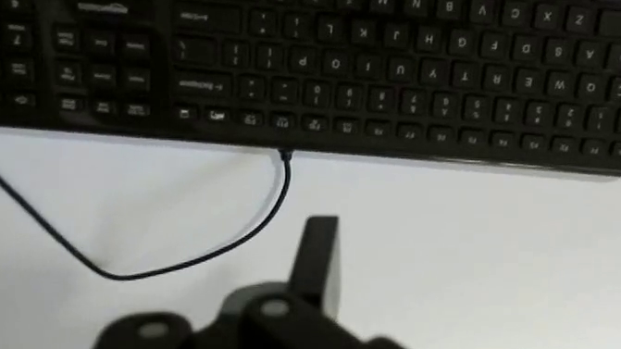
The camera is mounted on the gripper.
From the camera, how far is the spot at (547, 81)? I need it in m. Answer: Its depth is about 0.387 meters.
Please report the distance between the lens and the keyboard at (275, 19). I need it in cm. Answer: 38.6 centimeters, roughly.
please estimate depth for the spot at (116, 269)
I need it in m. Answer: Around 0.482 meters.
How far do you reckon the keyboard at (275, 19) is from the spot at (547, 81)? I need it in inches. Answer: Straight line: 6.4 inches.
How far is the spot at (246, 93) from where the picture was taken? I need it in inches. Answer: Roughly 15.8 inches.
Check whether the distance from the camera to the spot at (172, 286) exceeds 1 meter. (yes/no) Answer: No.
